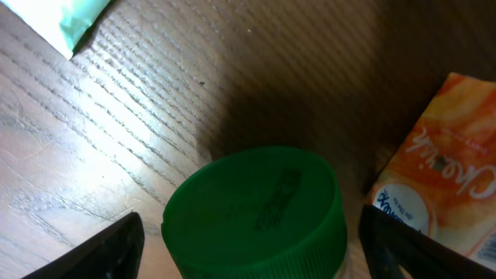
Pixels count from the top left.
Please estimate the fingertips' distance from the orange packet. That's about 2.9 in.
